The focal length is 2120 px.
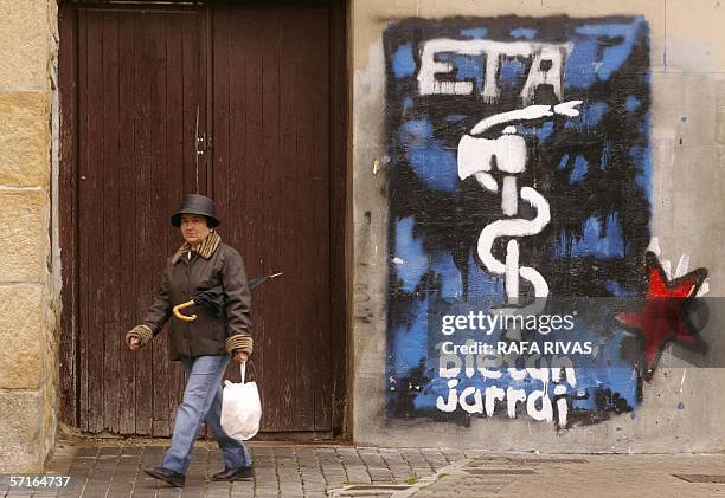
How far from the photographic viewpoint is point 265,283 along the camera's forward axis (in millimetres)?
15197

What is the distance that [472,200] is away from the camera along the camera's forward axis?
48.4 ft

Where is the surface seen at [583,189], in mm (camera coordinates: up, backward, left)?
(415, -14840, -1547)

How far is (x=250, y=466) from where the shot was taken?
13.1 m

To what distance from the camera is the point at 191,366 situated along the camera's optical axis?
1279 centimetres

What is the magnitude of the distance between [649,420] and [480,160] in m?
2.18

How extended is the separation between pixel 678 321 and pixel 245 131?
11.0ft

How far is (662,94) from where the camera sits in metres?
14.8

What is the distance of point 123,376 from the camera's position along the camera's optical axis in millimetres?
15161

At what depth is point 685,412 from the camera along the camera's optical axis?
14876 millimetres

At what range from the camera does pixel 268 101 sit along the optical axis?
49.9ft

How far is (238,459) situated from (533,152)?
3.31 m

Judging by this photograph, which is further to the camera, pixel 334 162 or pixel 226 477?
pixel 334 162

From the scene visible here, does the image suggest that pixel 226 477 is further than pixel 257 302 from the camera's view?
No

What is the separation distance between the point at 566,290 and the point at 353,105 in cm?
197

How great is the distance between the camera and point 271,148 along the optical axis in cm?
1520

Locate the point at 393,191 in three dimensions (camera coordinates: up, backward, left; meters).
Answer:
(0.40, -14.70, -0.22)

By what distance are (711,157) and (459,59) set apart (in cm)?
191

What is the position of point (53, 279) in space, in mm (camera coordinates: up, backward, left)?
(-213, -14685, 2138)

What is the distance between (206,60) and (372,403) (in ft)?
8.96
